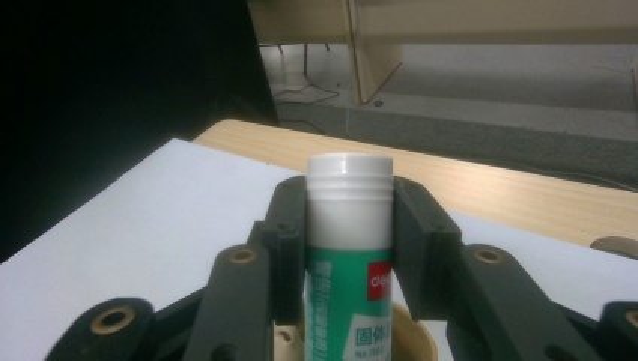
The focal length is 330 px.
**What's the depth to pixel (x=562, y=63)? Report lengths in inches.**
about 69.5 inches

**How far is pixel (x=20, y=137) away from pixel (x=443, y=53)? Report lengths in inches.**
about 85.7 inches

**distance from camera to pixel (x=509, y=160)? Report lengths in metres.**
about 1.304 metres

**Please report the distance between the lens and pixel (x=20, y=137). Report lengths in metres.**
about 0.696 metres

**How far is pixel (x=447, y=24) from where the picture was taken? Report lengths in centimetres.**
about 133.1 centimetres

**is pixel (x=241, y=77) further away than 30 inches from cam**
yes

